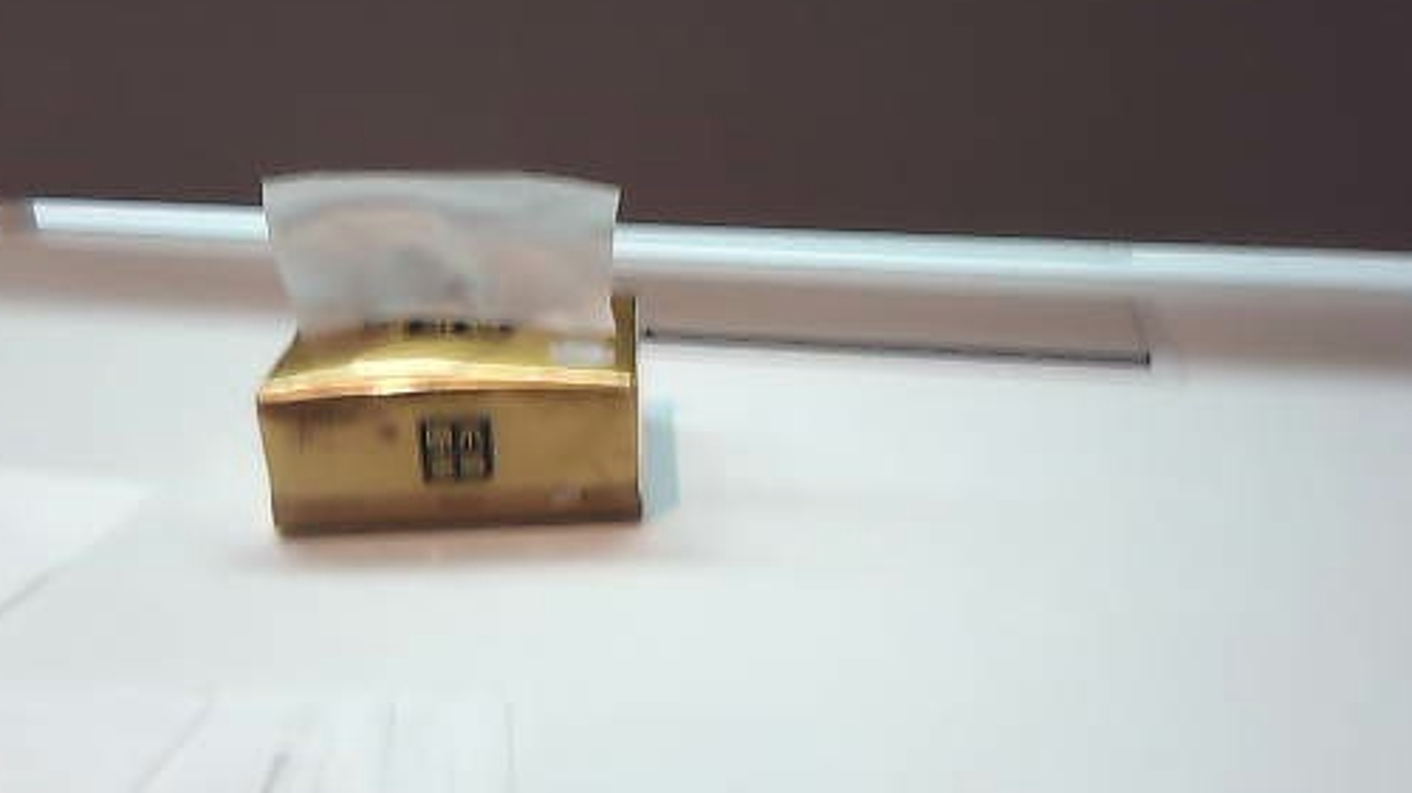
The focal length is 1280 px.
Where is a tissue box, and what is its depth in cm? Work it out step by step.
Position in the image: (450, 441)
Edges: (261, 425), (636, 407)
Size in pixels = sqrt((636 - 261)^2 + (425 - 407)^2) = 375 px
Physical size: about 13.1 cm
Depth = focal length * physical size / size in pixels = 1280 * 13.1 / 375 = 44.7 cm
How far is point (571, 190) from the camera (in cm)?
50.3
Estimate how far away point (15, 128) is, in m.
0.785
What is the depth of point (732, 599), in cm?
43.7
